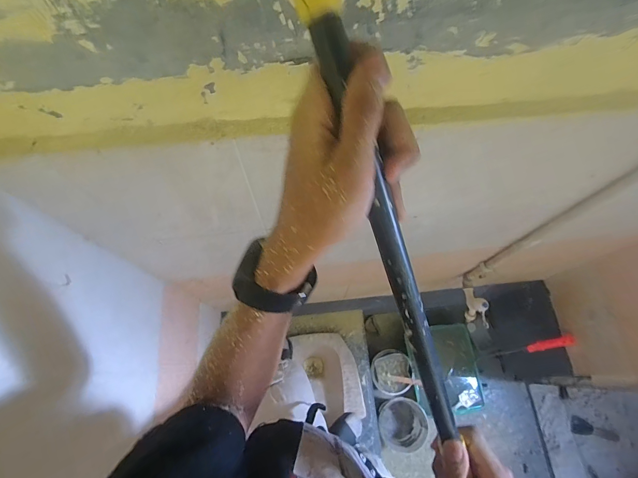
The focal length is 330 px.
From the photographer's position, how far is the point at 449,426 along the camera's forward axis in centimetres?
30.2

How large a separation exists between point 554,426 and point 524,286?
757 millimetres

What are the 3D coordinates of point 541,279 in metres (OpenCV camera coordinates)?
(0.898, 0.164, 1.343)

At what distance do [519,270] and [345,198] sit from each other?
4.995 feet

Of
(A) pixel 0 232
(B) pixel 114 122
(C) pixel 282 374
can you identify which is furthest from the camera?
(C) pixel 282 374

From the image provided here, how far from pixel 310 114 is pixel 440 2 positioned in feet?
0.496

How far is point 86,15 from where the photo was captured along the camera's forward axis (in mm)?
232

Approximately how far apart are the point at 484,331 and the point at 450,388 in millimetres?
406

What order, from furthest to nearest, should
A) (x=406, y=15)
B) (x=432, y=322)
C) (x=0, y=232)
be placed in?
(x=432, y=322) > (x=0, y=232) > (x=406, y=15)

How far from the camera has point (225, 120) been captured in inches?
13.44

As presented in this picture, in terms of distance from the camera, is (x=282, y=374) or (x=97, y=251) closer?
(x=97, y=251)

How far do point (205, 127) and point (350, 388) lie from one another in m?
1.344

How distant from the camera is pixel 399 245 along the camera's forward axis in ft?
0.756

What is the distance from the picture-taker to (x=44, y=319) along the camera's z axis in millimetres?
425

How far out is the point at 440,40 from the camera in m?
0.277

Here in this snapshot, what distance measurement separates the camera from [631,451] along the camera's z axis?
157.8 cm

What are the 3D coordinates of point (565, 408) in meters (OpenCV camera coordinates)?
(1.228, 0.848, 1.652)

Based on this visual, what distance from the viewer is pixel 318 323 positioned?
1555 millimetres

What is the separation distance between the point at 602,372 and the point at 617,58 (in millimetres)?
1269

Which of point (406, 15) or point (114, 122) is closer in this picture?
point (406, 15)

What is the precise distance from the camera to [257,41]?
264 mm

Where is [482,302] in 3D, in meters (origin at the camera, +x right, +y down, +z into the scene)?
(0.498, 0.195, 1.011)

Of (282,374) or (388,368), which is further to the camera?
(388,368)
